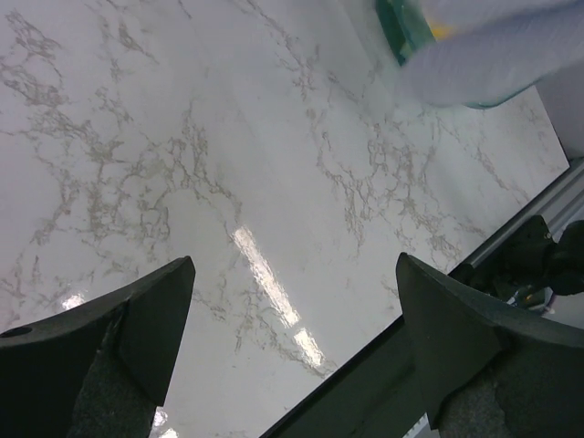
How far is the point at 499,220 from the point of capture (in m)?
0.554

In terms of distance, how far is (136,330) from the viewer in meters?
0.097

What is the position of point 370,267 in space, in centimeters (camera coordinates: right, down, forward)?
(9.3, 6.0, 45.2)

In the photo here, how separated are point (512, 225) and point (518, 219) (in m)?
0.021

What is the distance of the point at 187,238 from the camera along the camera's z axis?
36.8 centimetres

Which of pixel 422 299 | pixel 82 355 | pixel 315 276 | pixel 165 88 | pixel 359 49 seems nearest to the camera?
pixel 82 355

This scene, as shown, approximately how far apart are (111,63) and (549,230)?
67.9 cm

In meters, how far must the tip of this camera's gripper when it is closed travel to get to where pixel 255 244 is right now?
0.250

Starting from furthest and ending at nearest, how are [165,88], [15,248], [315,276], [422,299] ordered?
[315,276] → [165,88] → [15,248] → [422,299]

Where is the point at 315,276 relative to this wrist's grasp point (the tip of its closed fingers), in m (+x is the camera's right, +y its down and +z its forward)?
(0.023, 0.047, 0.272)

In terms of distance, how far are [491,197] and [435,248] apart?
142 mm

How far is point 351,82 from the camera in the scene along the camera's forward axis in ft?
1.529

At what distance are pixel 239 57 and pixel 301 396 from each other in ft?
1.284

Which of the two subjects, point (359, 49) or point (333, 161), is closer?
point (333, 161)

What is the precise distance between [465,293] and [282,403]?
0.347 meters

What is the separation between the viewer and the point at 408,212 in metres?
0.483

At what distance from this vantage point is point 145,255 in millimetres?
351

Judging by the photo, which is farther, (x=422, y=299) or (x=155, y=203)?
(x=155, y=203)

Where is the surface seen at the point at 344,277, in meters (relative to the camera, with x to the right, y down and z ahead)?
(0.057, 0.070, 0.436)

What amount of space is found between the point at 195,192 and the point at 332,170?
0.550 feet

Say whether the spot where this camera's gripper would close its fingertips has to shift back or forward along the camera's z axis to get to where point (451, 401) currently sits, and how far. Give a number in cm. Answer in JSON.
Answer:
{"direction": "back", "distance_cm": 5.1}

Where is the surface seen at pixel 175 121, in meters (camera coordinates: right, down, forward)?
(-0.128, -0.104, 0.374)

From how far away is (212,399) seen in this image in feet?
1.193

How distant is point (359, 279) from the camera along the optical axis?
0.445m

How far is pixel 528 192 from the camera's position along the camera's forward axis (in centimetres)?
58.7

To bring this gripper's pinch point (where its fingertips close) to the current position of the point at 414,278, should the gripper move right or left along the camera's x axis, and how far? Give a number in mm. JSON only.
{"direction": "right", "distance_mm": 44}

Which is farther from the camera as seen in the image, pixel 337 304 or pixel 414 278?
pixel 337 304
